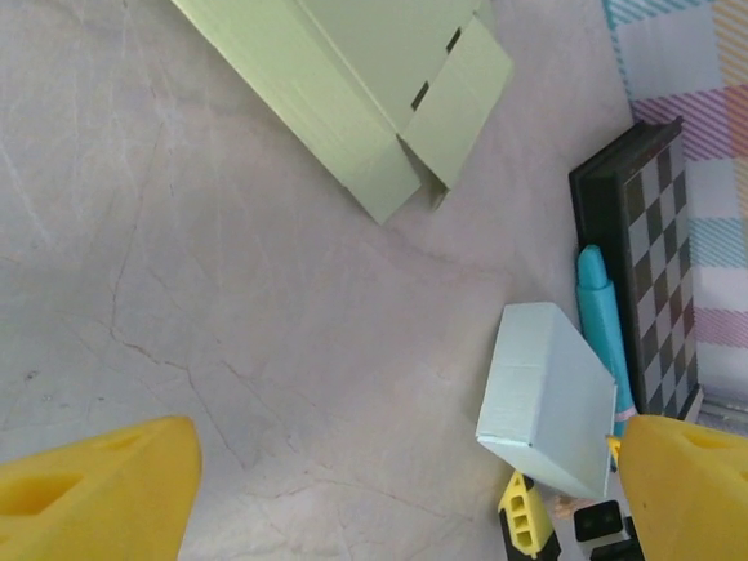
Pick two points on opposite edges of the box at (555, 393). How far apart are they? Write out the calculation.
Physical span: about 12.4 cm
Endpoints: (536, 482), (571, 323)
Span in the image = sqrt((571 - 536)^2 + (482 - 323)^2) = 163 px
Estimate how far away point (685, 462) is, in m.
0.073
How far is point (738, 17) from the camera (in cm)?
45.3
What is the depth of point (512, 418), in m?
0.336
